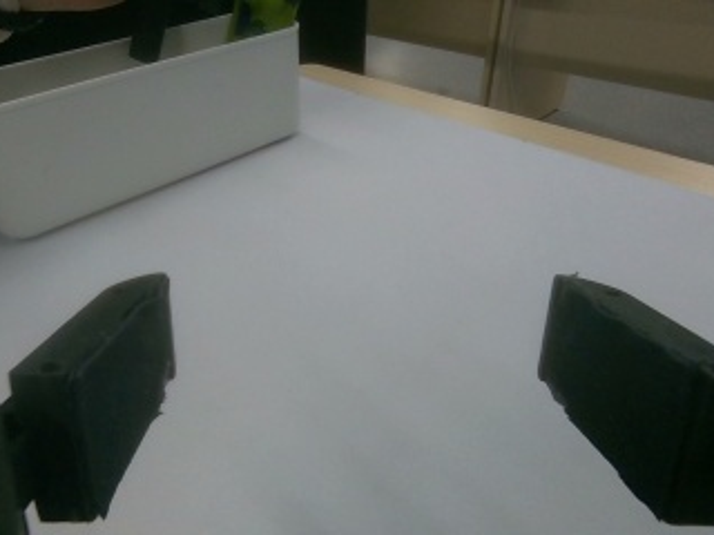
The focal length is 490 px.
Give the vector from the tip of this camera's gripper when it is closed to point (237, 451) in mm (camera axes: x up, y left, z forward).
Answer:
(-72, 50, 90)

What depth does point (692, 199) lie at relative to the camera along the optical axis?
35.2 cm

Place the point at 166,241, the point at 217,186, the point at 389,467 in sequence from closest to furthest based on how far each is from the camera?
the point at 389,467
the point at 166,241
the point at 217,186

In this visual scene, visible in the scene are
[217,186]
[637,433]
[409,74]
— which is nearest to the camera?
[637,433]

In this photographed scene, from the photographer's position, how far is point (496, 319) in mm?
263

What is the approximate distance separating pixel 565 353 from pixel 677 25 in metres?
1.639

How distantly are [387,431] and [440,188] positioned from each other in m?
0.212

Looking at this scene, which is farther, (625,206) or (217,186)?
(217,186)

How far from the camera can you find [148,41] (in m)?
0.389

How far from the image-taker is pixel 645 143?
1958mm

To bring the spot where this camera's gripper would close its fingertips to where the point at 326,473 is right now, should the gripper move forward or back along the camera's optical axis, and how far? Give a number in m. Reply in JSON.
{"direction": "forward", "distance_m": 0.084}

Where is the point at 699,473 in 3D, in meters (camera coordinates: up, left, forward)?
(-0.030, -0.049, 0.074)

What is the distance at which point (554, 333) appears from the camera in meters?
0.101

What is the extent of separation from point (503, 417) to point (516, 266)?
109mm

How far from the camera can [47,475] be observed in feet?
0.198

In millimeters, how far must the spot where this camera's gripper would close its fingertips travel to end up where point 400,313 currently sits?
158

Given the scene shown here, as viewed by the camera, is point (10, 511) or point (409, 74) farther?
point (409, 74)

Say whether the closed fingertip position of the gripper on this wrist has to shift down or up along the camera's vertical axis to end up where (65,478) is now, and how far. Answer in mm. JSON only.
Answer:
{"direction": "down", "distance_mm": 21}

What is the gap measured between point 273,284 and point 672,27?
1.545 metres

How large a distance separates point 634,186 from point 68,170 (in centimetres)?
40.3

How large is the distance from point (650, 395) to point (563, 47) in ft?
5.779

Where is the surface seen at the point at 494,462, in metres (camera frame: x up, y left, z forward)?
(-0.079, -0.055, 0.201)

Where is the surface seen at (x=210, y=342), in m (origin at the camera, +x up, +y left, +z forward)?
(-0.039, 0.077, 0.251)

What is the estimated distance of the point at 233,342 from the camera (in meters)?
0.251

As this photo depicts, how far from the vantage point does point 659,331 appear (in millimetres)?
80

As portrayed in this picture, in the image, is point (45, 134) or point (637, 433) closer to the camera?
point (637, 433)

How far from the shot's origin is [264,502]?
0.611 feet
